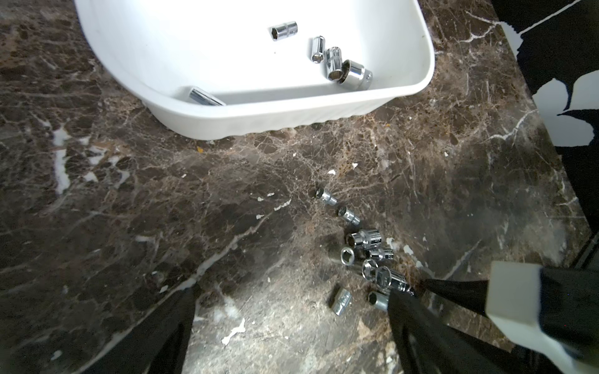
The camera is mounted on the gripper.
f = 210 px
> If the small socket at pixel (344,212) slid straight away from the gripper, which way would it move across this image, left or right?
right
> Should a stitched panorama frame go on the right or left edge to reveal more space on the small socket at pixel (344,212)'s side of the gripper?
right
